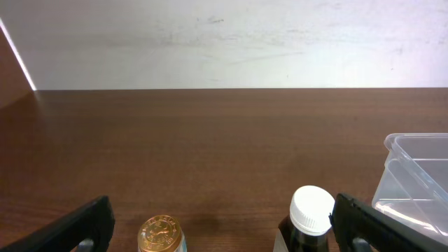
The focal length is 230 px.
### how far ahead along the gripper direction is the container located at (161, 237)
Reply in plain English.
Approximately 6.6 cm.

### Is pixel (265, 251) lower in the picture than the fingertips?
Yes.

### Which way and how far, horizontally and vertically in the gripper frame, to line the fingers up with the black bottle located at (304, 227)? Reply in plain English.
The in-plane displacement from the gripper axis to the black bottle located at (304, 227) amounts to 5.6 cm to the right and 6.0 cm down.

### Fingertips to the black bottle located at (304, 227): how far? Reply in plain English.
The black bottle located at (304, 227) is 9.1 cm away.

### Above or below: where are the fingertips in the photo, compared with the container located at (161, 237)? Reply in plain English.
In the photo, the fingertips are above the container located at (161, 237).

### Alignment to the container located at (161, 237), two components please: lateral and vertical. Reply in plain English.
The offset is 5.6 cm to the left and 10.5 cm down.

